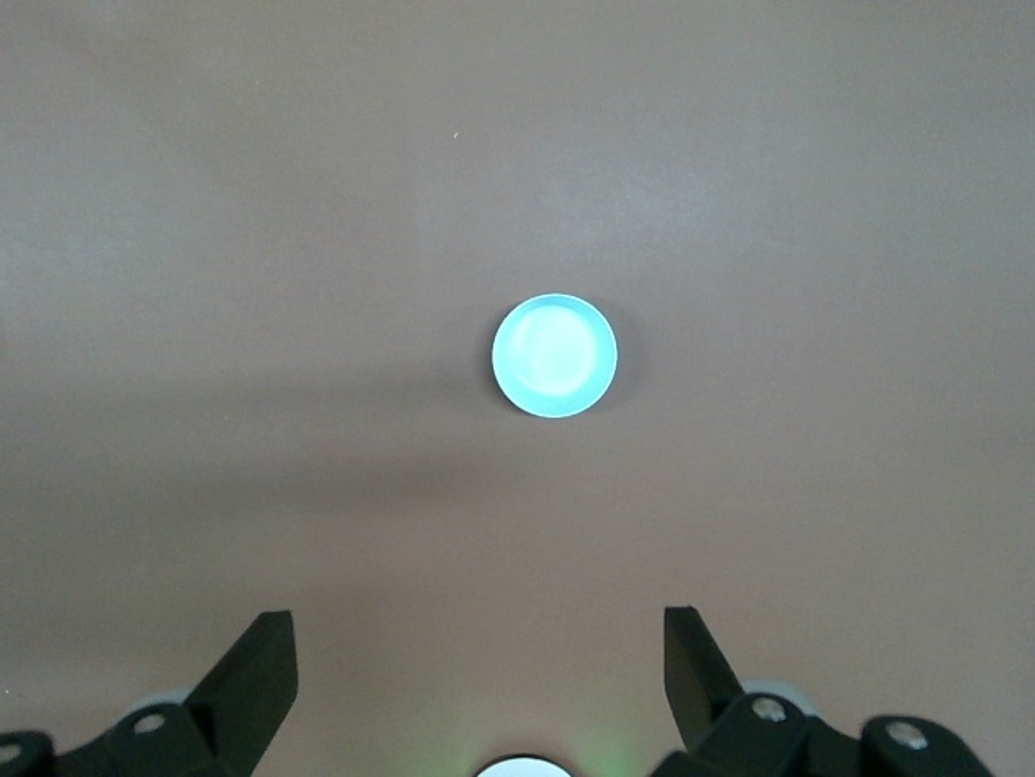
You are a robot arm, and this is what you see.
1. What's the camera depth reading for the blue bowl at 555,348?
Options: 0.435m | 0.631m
0.631m
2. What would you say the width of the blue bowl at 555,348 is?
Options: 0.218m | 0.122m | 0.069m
0.122m
